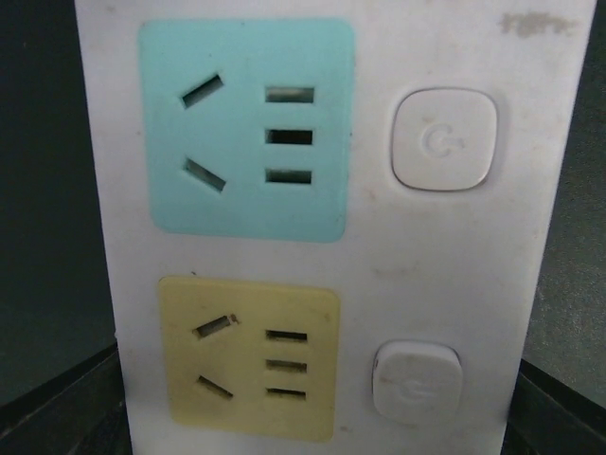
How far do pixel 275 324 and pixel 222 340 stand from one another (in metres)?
0.012

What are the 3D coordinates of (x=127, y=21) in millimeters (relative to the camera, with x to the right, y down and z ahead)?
(-29, -34, 61)

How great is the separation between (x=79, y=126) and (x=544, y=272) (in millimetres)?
129

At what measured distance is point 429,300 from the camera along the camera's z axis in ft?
0.218

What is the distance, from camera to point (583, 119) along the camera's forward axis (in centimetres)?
8.5

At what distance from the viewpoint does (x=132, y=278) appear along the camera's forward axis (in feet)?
0.241

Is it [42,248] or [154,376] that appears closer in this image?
[154,376]

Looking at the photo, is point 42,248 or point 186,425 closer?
point 186,425

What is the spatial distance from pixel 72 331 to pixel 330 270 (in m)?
0.097

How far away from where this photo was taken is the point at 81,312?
0.378 feet

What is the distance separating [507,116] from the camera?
5.7cm

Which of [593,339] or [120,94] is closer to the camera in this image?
[120,94]

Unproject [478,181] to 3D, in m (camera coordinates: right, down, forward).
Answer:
(0.028, -0.008, 0.060)

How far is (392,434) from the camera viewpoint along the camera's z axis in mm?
74

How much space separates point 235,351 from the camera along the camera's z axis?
0.242 ft

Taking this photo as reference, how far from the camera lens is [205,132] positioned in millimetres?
64

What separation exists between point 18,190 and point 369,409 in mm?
111
